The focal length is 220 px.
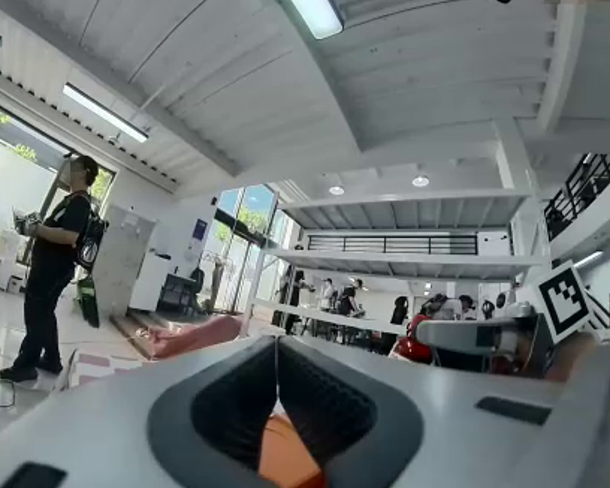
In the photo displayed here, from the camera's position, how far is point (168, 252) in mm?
4062

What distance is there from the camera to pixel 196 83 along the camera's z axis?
1785mm

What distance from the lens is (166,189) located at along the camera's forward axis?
391.4 centimetres

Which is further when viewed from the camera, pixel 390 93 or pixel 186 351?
pixel 390 93

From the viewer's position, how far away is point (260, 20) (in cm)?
120.6

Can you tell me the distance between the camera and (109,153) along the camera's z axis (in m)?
2.827

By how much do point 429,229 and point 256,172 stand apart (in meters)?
2.306

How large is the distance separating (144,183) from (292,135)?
10.055ft

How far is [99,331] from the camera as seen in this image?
7.003 feet

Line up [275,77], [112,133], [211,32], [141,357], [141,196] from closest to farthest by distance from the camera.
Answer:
1. [211,32]
2. [275,77]
3. [141,357]
4. [112,133]
5. [141,196]

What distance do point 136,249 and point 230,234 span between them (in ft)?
8.810

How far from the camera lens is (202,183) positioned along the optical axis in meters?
3.670

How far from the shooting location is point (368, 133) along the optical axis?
7.514 ft

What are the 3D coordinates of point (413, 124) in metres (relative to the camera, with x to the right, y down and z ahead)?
(1.131, -1.183, 2.050)

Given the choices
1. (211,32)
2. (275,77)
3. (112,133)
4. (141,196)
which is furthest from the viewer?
(141,196)

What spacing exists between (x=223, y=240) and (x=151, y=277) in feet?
7.621

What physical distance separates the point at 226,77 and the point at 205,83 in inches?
10.27

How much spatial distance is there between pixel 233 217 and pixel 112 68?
14.587 feet

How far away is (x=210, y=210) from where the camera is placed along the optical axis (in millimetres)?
4985

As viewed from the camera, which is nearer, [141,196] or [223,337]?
[223,337]

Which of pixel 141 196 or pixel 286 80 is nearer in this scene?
pixel 286 80

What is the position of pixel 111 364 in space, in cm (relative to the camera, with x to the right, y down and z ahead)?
(-49.2, 33.0, 43.0)

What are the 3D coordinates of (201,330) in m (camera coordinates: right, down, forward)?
(-0.789, 0.683, 1.590)
